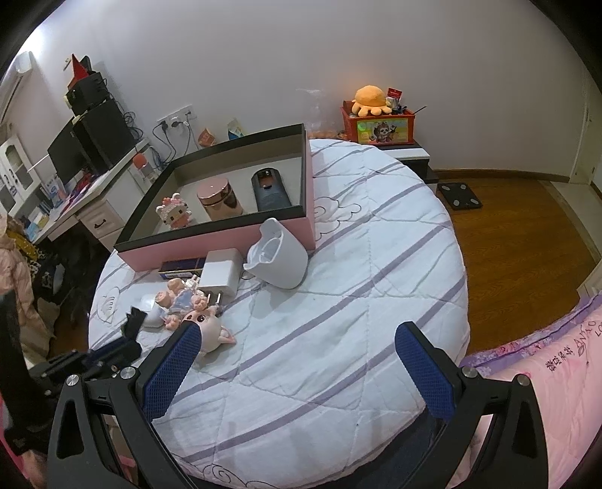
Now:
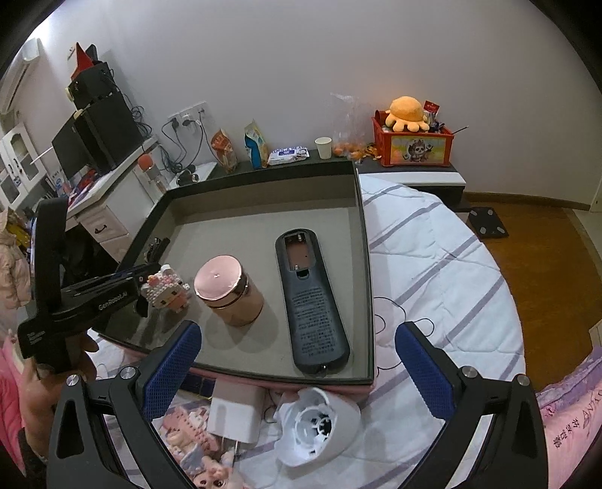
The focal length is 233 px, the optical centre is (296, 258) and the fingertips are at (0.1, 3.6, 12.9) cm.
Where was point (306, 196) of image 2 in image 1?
[272, 152]
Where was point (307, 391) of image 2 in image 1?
[265, 224]
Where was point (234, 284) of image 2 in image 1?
[222, 188]
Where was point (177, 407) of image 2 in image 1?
[177, 279]
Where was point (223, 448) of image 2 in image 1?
[209, 302]
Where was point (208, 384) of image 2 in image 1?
[201, 262]
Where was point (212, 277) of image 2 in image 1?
[207, 187]
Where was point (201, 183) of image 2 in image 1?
[195, 153]
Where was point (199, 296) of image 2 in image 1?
[199, 199]
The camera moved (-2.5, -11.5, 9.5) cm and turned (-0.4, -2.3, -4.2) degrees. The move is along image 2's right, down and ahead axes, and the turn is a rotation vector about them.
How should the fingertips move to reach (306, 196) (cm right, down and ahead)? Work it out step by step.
Match in image 1: (272, 152)
Lens distortion: too large to triangulate
Estimated depth ≈ 28.8 cm
Right of the camera ≈ 1.3 cm
Down from the camera ≈ -7.9 cm
From the fingertips = (right, down, depth) - fingertips = (1.3, -7.9, 28.8) - (0.1, 3.6, 12.9) = (1.2, -11.5, 15.9) cm
Between the fingers? no
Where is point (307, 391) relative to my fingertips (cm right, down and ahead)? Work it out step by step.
Match in image 1: (265, 224)
Lens distortion: too large to triangulate
Estimated depth ≈ 12.3 cm
Right of the camera ≈ 0.7 cm
Down from the camera ≈ 8.0 cm
From the fingertips = (right, down, depth) - fingertips = (0.7, 8.0, 12.3) - (0.1, 3.6, 12.9) = (0.6, 4.4, -0.6) cm
Between the fingers? no
